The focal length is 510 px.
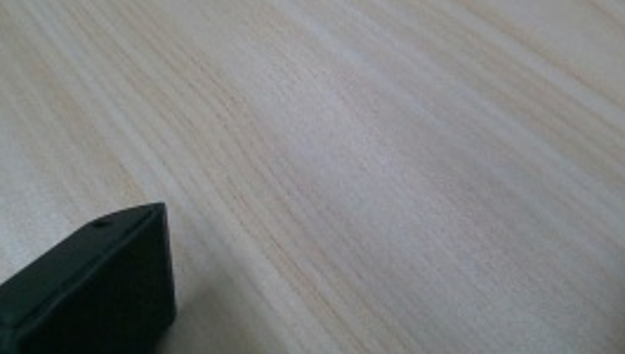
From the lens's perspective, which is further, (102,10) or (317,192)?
(102,10)

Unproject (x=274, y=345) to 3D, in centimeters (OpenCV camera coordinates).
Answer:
(-0.7, 3.1, 9.5)

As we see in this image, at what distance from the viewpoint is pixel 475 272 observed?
0.10m

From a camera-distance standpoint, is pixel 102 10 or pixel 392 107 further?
pixel 102 10

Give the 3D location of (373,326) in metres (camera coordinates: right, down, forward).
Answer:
(0.011, 0.028, 0.094)

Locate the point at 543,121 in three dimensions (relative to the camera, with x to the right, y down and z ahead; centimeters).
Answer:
(5.2, -1.3, 11.1)

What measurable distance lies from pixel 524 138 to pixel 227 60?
0.238 ft

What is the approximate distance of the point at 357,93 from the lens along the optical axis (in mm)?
120

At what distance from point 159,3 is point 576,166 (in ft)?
0.36

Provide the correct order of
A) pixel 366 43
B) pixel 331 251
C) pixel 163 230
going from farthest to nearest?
pixel 366 43
pixel 331 251
pixel 163 230

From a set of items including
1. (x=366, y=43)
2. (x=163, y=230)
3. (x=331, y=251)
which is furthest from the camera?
(x=366, y=43)

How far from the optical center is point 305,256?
102mm

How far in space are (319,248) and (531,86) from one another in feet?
0.21

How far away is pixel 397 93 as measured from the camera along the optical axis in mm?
119

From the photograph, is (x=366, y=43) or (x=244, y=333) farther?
(x=366, y=43)

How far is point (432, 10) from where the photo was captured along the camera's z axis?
13.0 centimetres

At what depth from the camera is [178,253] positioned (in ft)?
0.35

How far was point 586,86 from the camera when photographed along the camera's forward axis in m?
0.12

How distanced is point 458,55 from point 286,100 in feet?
0.14

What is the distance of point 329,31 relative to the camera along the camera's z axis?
0.13 meters

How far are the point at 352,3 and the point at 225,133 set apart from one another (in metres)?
0.05

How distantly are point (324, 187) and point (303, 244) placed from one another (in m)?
0.01

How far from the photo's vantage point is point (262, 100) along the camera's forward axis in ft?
0.40
